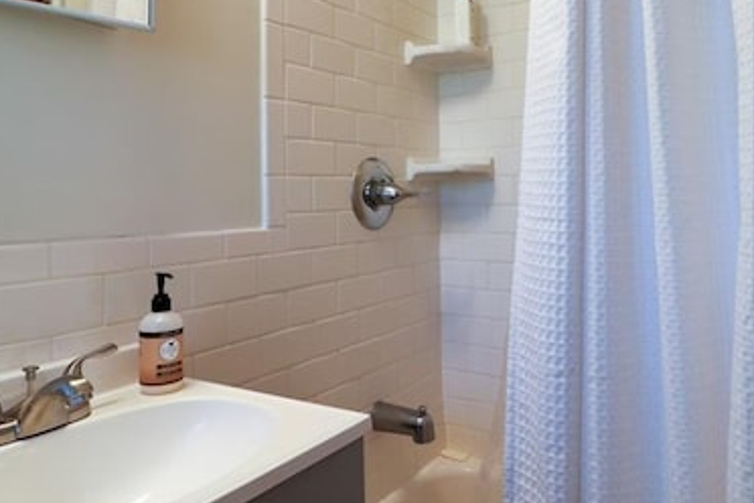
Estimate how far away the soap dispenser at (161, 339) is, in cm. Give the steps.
Edges: (160, 271), (161, 392)
Real size ≈ 19.0 cm
Size in pixels = √((161 - 160)² + (392 - 271)²) = 121 px
Focal length ≈ 550 px
Depth = focal length × real size / size in pixels = 550 × 19.0 / 121 = 86.4 cm
